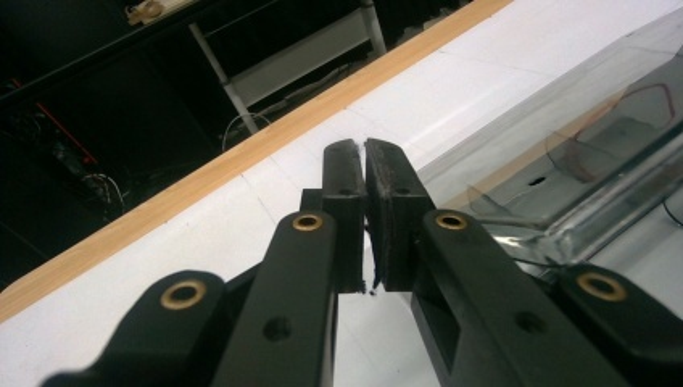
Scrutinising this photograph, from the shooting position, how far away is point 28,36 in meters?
1.202

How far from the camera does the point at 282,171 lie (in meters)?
0.308

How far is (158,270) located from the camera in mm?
268

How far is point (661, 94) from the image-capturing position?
19.1cm

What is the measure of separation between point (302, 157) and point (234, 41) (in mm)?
1338

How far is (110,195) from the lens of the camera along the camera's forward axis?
5.070 ft

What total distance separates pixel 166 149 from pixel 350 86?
1.415m

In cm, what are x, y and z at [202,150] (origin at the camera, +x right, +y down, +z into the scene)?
(-63.2, -19.7, 157.3)

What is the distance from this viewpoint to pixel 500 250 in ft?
0.227

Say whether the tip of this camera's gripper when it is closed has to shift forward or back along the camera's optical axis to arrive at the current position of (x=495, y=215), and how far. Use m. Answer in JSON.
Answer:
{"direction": "forward", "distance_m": 0.071}

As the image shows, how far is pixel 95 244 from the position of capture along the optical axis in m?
0.364

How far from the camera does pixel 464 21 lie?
445 millimetres

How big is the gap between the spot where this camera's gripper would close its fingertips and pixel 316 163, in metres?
0.195

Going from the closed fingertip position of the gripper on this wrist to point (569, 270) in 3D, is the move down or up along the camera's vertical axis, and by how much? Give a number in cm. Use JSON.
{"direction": "down", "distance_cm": 1.9}

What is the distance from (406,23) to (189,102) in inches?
54.83

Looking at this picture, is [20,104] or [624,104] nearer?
[624,104]

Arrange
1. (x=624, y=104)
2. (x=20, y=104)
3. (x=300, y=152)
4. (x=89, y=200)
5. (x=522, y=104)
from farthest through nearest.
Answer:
(x=89, y=200)
(x=20, y=104)
(x=300, y=152)
(x=522, y=104)
(x=624, y=104)

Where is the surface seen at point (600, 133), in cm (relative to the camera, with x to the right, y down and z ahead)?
(15.6, -3.7, 21.1)

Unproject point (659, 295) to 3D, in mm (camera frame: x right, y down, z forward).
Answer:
(131, 42, 144)

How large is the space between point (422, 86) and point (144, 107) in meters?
1.452

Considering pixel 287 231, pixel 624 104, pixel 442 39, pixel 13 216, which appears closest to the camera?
pixel 287 231

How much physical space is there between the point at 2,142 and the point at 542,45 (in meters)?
1.430

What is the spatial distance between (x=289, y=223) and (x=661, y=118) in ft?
0.760

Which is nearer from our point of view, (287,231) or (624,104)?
(287,231)

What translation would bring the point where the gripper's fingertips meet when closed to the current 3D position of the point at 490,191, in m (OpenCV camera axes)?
(0.077, 0.003, 0.084)

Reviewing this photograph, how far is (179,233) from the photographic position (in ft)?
0.963
